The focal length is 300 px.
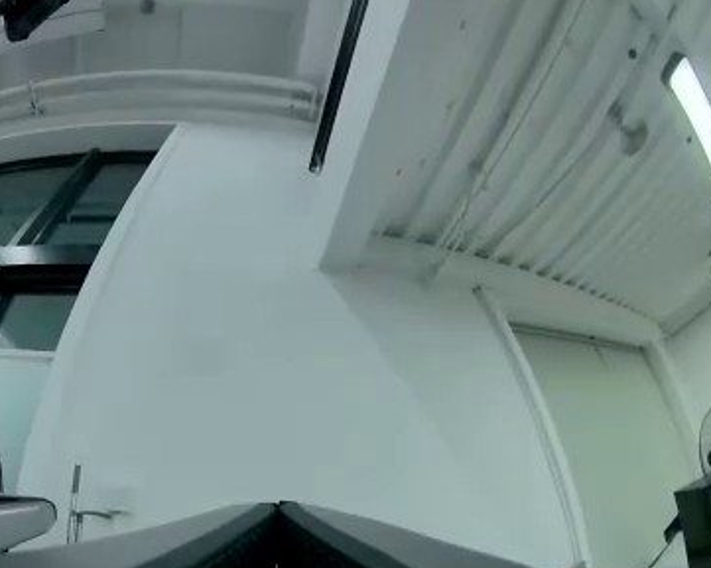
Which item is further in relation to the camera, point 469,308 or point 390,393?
point 469,308

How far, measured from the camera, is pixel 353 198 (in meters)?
1.385

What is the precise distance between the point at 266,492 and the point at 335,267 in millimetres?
1169

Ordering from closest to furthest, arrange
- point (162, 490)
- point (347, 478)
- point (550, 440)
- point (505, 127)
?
point (162, 490) < point (347, 478) < point (550, 440) < point (505, 127)

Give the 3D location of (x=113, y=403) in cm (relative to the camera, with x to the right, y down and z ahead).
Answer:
(-81.7, 37.2, 73.7)

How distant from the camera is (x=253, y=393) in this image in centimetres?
97.6

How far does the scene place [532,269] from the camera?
7.890ft

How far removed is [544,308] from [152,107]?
3973 mm

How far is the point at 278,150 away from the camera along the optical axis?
2.708 metres

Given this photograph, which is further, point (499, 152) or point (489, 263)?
point (489, 263)

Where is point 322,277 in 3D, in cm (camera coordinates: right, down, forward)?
(-17.3, -3.9, 158.6)

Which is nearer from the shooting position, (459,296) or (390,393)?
(390,393)

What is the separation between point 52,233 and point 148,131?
139.4 centimetres

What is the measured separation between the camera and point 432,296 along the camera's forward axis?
6.053ft

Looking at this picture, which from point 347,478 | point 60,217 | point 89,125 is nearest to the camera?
point 347,478

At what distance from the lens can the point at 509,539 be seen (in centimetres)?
92.2

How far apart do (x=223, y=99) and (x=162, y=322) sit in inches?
106.78

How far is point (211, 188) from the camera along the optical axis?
1.898m

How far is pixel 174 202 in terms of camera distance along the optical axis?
166.5 centimetres

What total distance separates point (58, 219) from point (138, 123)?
4.168ft

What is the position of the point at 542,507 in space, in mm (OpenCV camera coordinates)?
(951, 962, 1089)

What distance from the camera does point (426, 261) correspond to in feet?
6.246

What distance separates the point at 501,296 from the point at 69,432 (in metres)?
2.568
